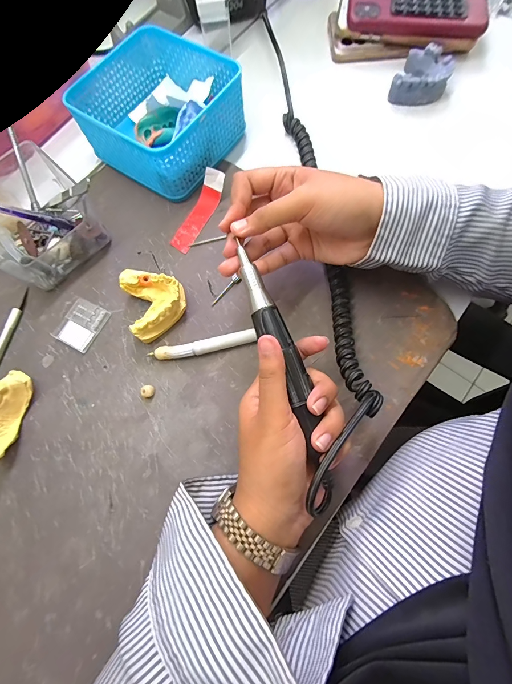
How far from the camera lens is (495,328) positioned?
0.404 meters

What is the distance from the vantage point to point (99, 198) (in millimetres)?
335

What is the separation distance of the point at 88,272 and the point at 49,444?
0.161 metres

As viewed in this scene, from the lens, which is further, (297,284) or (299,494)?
(297,284)

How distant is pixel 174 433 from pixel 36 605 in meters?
0.155

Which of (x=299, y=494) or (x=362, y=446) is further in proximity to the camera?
(x=362, y=446)

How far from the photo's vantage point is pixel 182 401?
274 millimetres

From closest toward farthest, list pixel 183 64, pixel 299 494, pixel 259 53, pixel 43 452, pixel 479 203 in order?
pixel 299 494
pixel 479 203
pixel 43 452
pixel 183 64
pixel 259 53

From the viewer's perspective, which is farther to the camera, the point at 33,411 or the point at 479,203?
the point at 33,411

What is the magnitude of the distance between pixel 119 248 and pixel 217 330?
133 mm

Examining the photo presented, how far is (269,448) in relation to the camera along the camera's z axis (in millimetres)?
196

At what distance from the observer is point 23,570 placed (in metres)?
0.245

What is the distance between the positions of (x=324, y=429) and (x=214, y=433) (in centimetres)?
10.0

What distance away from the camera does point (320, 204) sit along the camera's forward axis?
0.214 meters

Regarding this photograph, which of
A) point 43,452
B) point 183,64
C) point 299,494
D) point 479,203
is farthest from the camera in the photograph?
point 183,64

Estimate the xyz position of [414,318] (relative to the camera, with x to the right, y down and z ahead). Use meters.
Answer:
(0.142, -0.021, 0.286)

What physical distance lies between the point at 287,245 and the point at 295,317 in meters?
0.065

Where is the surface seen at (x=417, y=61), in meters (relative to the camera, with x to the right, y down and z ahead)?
(0.180, -0.311, 0.356)

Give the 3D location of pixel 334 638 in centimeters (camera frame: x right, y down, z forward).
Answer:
(4.0, 15.1, 16.3)

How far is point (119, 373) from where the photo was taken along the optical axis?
284 millimetres

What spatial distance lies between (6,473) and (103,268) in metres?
0.197

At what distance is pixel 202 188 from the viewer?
329mm

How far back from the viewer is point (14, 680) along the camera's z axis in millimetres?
224
